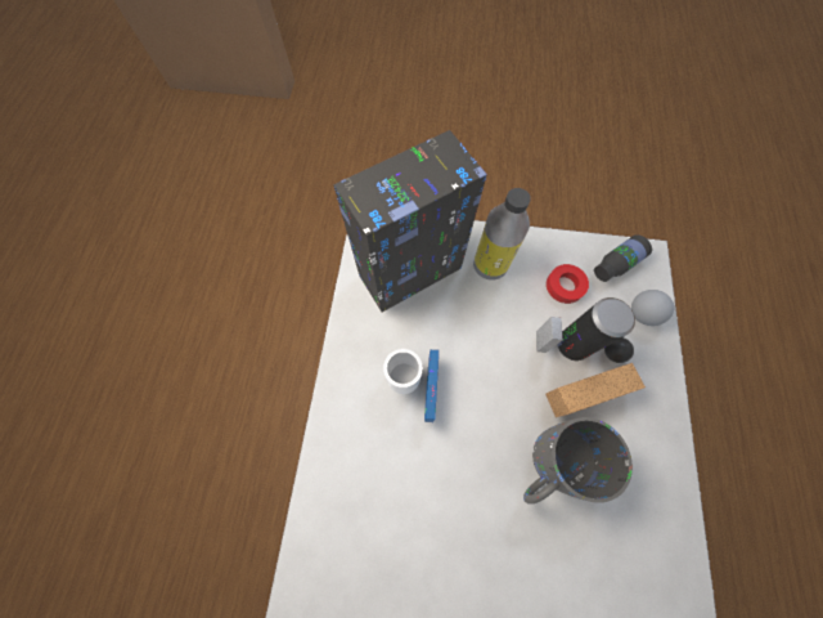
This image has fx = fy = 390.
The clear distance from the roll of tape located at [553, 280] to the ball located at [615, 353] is 7.7 cm.
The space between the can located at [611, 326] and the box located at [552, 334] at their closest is 1.6 cm.
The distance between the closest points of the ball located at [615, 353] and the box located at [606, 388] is 0.8 cm.
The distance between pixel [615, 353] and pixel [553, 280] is 14.4 cm.
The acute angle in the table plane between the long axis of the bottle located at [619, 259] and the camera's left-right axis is 35 deg.
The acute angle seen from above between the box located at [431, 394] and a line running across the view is 85 deg.
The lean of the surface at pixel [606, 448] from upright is 2 deg.
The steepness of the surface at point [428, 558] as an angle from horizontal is 0 deg.
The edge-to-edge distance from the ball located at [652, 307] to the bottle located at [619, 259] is 3.9 cm.
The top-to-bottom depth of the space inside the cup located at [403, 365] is 6.7 cm.
